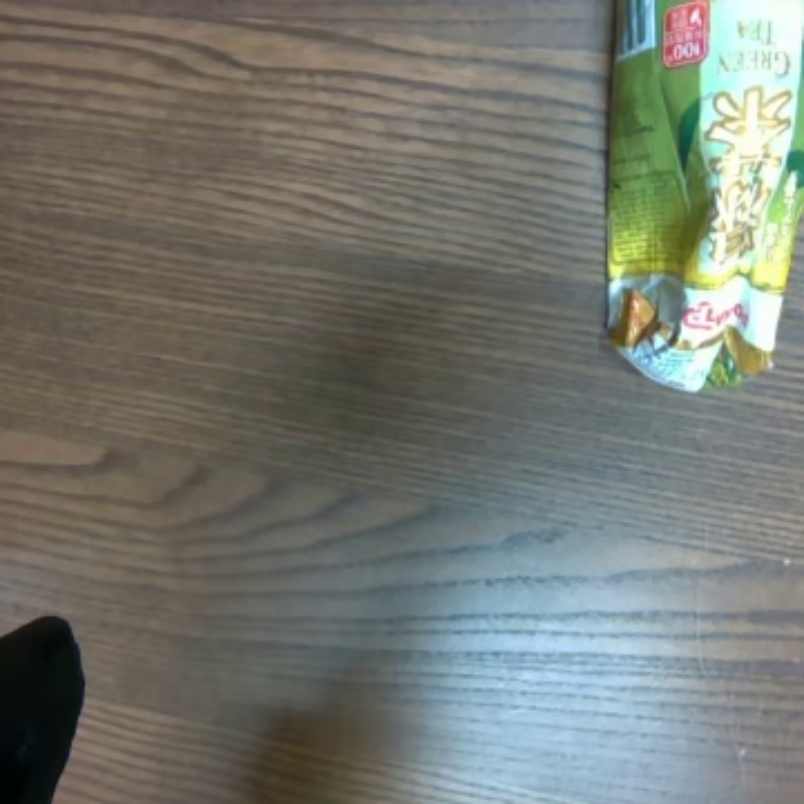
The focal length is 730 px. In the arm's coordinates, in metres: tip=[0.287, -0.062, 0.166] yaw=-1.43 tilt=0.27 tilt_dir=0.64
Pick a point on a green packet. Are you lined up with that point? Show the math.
Green packet: at (715, 202)
Spot straight below the gripper: (510, 393)
Error right in the picture ≈ 0.056 m
Error up in the picture ≈ 0.066 m
Picture right, in the arm's axes = (cos(yaw), sin(yaw)) = (cos(-1.43), sin(-1.43)) = (0.140, -0.990)
Picture up, in the arm's axes = (-sin(yaw), cos(yaw)) = (0.990, 0.140)
Move = error right × picture right + error up × picture up = 0.056 × (0.140, -0.990) + 0.066 × (0.990, 0.140) = (0.073, -0.046) m
New position = tip + move = (0.287, -0.062) + (0.073, -0.046) = (0.360, -0.108) m
Distance to move = √(0.073² + (-0.046)²) = 0.086 m
Lined up (within 0.02 m)? 0.086 ≥ 0.02, so no
